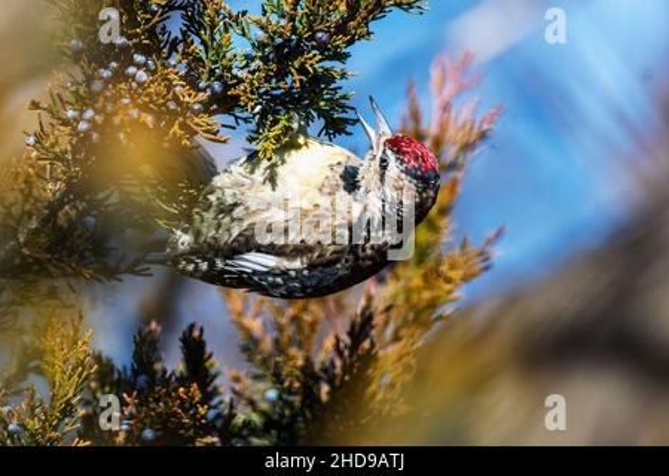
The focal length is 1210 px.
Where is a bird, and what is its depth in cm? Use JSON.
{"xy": [304, 214], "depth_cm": 57.3}
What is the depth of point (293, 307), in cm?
74.9
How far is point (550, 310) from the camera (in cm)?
73.1
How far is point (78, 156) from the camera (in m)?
0.561
